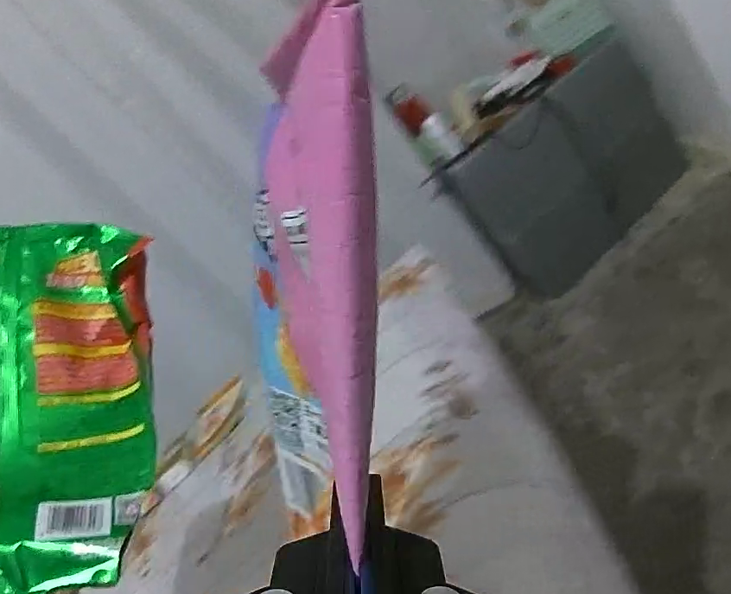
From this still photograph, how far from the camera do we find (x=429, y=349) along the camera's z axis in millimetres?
457

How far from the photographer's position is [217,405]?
0.681 meters

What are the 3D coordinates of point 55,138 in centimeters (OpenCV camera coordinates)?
(-76.0, -41.9, 112.3)

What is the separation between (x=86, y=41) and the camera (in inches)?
41.13

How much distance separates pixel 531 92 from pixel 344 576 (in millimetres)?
1180

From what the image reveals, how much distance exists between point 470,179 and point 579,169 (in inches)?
10.39

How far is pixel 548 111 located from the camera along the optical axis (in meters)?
1.056

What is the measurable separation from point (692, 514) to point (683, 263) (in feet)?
1.862

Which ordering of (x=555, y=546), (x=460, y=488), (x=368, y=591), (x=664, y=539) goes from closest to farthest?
(x=368, y=591) → (x=555, y=546) → (x=460, y=488) → (x=664, y=539)

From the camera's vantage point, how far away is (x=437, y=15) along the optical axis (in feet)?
4.089

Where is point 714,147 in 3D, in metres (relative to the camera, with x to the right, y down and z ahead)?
(0.913, -0.430, 1.154)

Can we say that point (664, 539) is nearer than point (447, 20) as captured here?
Yes

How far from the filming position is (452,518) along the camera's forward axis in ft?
0.937

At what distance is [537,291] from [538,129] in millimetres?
376

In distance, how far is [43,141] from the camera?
111.8cm

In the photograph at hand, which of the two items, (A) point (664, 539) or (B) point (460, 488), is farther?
(A) point (664, 539)

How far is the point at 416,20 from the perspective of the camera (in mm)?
1239

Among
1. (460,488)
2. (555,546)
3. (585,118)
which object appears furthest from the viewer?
(585,118)

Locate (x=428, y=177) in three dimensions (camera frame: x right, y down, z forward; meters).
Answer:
(0.143, -0.278, 1.208)

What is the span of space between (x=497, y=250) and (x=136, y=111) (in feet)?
2.974

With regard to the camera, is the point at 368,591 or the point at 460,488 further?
the point at 460,488

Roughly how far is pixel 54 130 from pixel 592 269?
1.344m

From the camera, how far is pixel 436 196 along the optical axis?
1.225 metres
